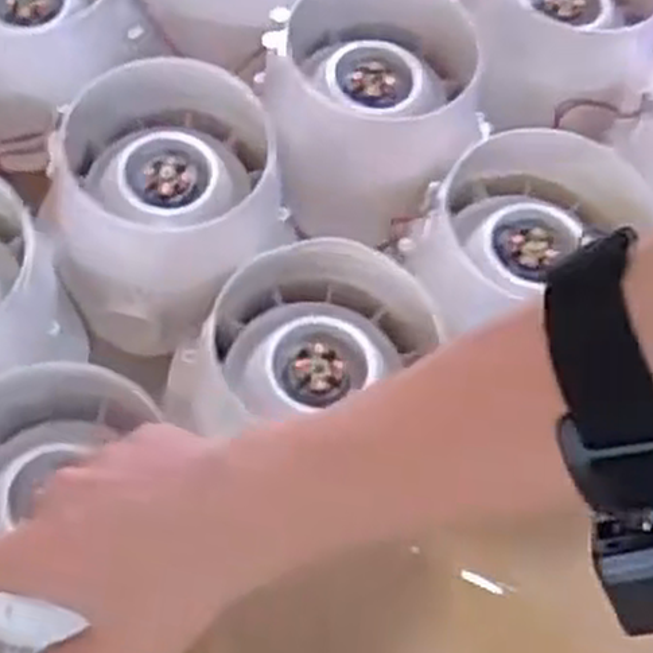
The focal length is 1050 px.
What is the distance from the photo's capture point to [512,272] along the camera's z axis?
1.879ft

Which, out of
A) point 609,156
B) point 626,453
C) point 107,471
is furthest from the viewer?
point 609,156

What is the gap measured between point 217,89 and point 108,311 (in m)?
0.138

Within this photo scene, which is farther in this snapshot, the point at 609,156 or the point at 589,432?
the point at 609,156

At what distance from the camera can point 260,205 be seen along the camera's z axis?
0.568 m

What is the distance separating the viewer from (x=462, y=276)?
0.537m

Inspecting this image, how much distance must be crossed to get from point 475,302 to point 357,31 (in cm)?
21.7

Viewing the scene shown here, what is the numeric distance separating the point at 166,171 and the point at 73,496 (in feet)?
0.839

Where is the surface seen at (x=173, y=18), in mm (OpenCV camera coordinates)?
(-96, -193, 644)

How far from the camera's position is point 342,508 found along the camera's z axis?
302 millimetres

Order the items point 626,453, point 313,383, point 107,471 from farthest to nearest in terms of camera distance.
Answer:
point 313,383 > point 107,471 > point 626,453

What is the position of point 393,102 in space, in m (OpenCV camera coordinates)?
(0.039, -0.130, 0.614)

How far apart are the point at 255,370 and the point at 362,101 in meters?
0.182

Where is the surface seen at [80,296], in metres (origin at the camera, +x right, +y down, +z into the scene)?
(-0.139, -0.017, 0.581)

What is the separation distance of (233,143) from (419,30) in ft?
0.452

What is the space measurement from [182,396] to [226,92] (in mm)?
171

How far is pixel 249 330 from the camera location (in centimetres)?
55.1

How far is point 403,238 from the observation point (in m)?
0.591

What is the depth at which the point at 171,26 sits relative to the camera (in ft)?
2.121

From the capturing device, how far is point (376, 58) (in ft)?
2.067

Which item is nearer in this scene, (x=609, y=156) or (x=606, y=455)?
(x=606, y=455)

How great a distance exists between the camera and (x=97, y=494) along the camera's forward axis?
0.357 meters
